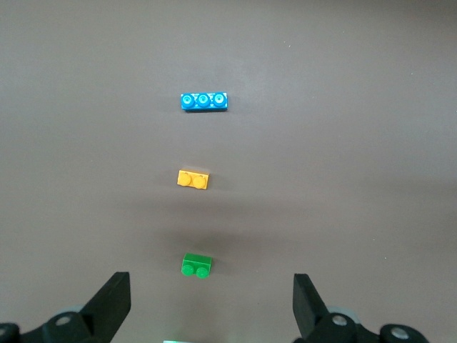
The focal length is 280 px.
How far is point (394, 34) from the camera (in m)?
0.580
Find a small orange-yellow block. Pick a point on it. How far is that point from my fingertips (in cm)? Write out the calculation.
Where the fingertips would meet: pixel (213, 279), depth ≈ 16.4 cm
Small orange-yellow block: pixel (188, 179), depth ≈ 57.9 cm
Forward = object depth − fingertip depth = 57.9 − 16.4 = 41.5 cm
Right of the fingertips ≈ -7.8 cm
Down from the fingertips ≈ -5.3 cm
Total distance = √(forward² + right² + down²) = √(41.5² + (-7.8)² + (-5.3)²) = 42.6 cm
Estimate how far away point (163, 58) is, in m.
0.584
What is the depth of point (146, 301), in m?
0.669
